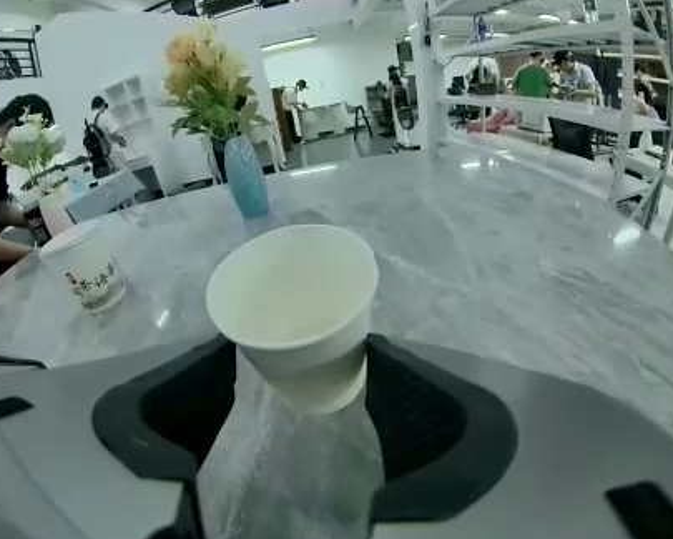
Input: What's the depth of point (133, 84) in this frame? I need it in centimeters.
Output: Point (133, 84) sits about 207.3cm away.
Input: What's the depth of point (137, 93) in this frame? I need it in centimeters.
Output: Point (137, 93) sits about 216.3cm away.
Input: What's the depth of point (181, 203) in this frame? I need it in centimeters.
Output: Point (181, 203) sits about 48.6cm away.
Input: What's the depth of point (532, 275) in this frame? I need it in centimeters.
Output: Point (532, 275) sits about 19.6cm away.
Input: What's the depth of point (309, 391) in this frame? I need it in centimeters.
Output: Point (309, 391) sits about 10.5cm away.
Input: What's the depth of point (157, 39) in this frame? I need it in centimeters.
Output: Point (157, 39) sits about 187.1cm away.
